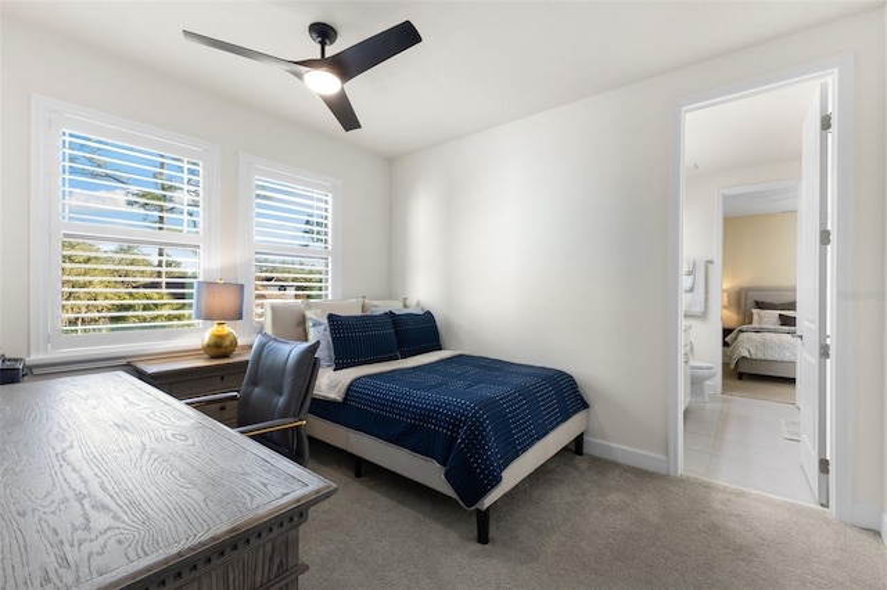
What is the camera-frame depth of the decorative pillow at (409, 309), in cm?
380.9
